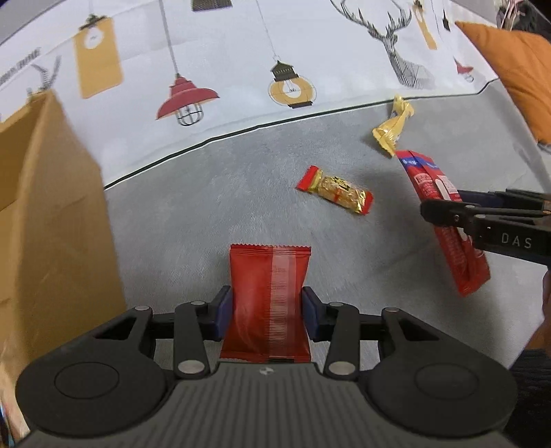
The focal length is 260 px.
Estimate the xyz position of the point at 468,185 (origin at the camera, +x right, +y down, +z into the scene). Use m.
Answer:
(0.262, -0.059, 0.260)

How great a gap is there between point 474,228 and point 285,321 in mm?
134

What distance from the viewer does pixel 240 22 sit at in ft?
0.866

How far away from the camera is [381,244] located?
0.223 m

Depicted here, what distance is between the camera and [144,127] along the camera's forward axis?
0.266 m

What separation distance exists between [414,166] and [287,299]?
166 mm

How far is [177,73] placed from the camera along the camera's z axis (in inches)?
10.36

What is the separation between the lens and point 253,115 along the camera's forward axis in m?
0.287

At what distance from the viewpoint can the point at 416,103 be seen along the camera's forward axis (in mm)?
327

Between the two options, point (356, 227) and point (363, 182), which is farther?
point (363, 182)

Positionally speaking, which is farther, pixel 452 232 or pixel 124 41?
pixel 124 41

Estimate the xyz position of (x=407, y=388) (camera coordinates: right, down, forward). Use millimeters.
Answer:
(33, 38, 47)

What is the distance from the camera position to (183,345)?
69 millimetres

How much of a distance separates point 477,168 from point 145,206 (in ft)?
1.423

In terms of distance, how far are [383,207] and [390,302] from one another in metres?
0.096

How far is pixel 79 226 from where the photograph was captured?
16.1cm

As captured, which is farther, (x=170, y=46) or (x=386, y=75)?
(x=386, y=75)

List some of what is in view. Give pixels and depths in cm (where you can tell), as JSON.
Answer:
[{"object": "plain red pouch", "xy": [268, 296], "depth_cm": 14.8}, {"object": "cardboard box", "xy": [44, 206]}, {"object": "gold-red candy", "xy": [335, 190], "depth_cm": 23.5}, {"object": "grey cushion", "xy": [206, 206], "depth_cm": 23.8}]
